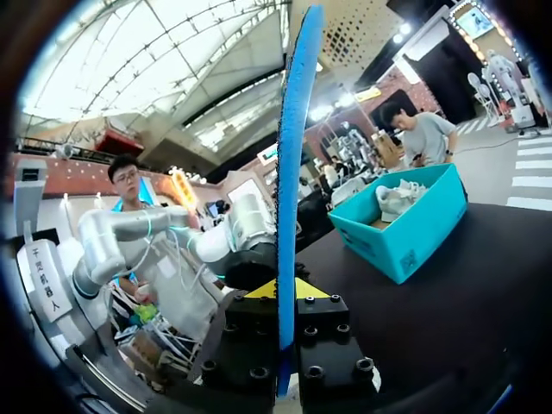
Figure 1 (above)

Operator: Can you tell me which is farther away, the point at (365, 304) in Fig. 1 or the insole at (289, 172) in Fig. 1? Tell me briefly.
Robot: The point at (365, 304) in Fig. 1 is more distant.
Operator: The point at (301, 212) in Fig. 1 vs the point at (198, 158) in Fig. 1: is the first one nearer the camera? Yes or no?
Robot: yes
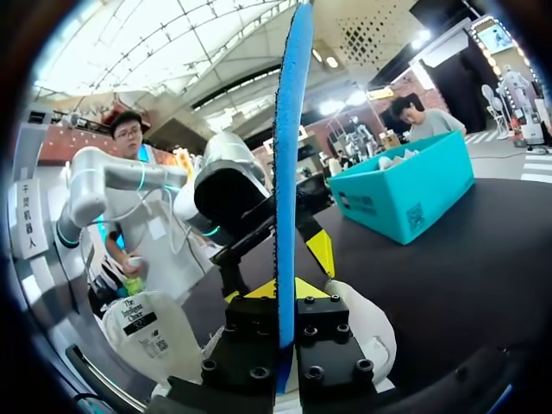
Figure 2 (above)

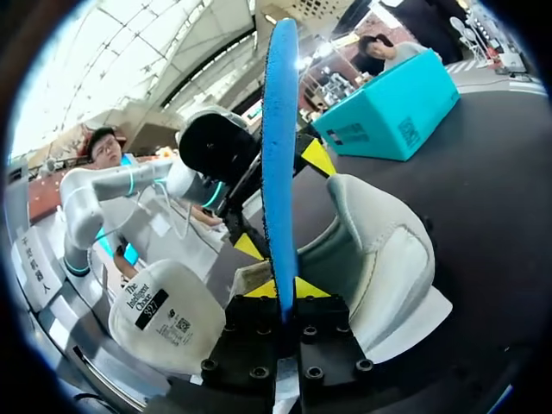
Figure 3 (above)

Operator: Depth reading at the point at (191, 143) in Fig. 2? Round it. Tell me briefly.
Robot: It's roughly 19 feet from the lens.
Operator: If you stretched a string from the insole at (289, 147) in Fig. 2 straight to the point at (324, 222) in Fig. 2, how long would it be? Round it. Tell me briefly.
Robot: I'd say 2 feet.
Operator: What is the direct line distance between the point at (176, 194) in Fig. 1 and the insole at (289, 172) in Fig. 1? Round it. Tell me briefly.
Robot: That's roughly 18 feet.
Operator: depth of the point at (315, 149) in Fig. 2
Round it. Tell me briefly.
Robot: Its depth is about 22 feet.
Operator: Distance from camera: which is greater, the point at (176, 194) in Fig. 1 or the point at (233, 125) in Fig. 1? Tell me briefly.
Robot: The point at (233, 125) in Fig. 1 is more distant.
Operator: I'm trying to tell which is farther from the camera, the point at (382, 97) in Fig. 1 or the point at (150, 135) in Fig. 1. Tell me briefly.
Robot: The point at (382, 97) in Fig. 1, by depth.
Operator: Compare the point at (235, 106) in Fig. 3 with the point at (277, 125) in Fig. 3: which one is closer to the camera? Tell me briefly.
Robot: It looks like the point at (277, 125) in Fig. 3 is nearer.
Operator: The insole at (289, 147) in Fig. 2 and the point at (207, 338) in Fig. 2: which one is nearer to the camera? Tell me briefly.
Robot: It looks like the insole at (289, 147) in Fig. 2 is nearer.
